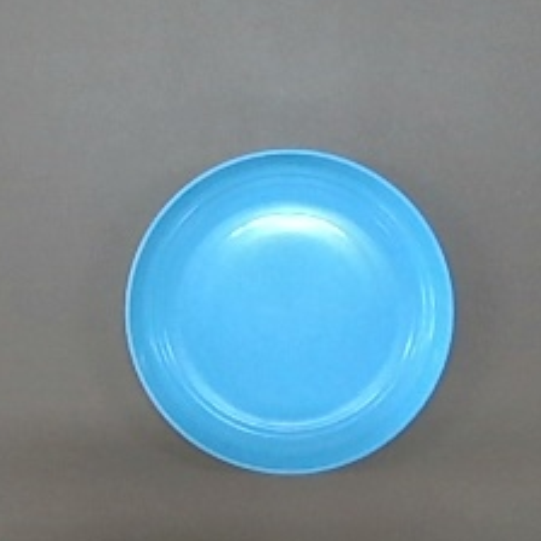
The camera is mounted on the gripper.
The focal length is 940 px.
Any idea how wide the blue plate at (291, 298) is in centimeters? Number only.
19.7

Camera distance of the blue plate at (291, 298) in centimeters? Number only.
58.3

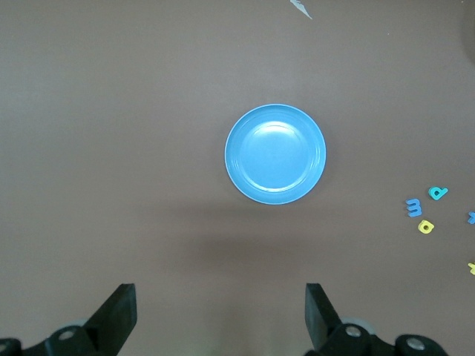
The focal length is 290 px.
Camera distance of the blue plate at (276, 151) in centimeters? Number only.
58.1

